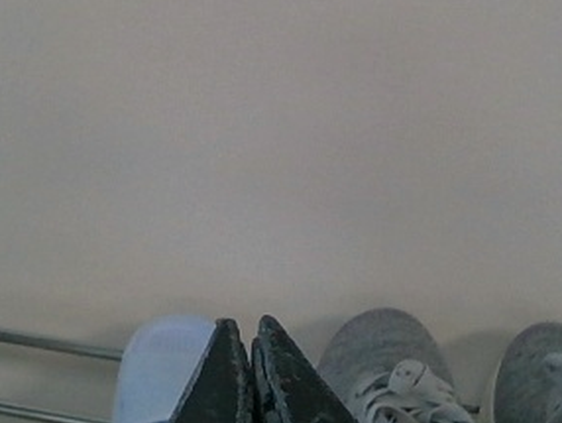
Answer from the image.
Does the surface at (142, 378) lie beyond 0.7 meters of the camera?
no

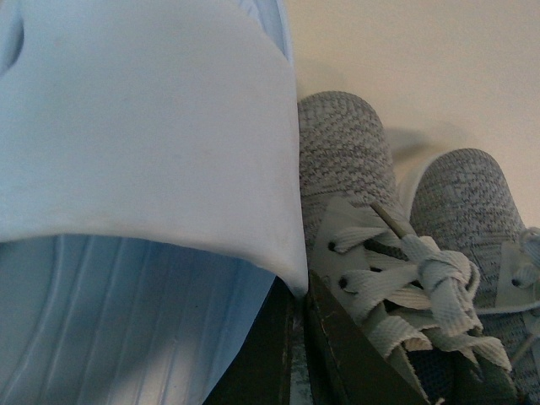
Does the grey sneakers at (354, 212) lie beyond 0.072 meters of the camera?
yes

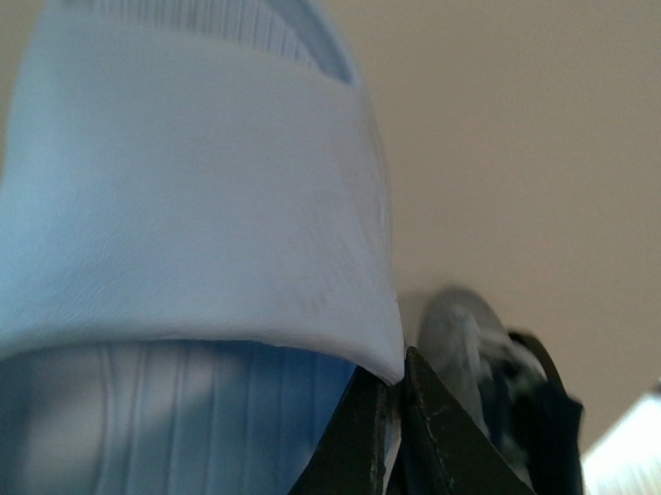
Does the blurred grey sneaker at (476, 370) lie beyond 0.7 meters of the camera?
no

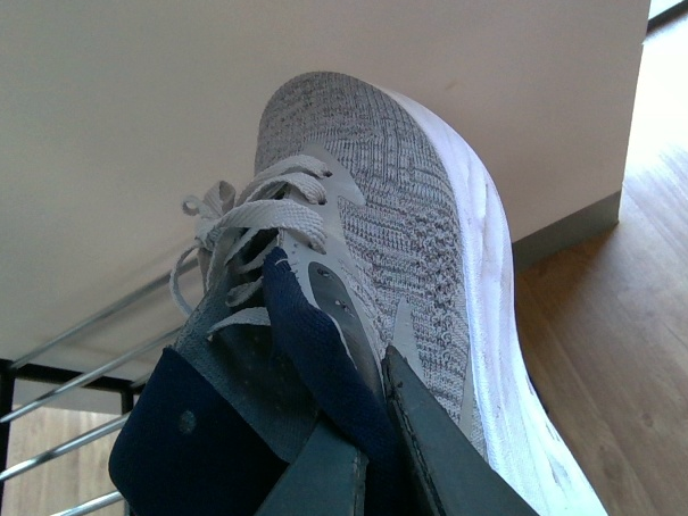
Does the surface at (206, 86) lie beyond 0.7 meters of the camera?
no

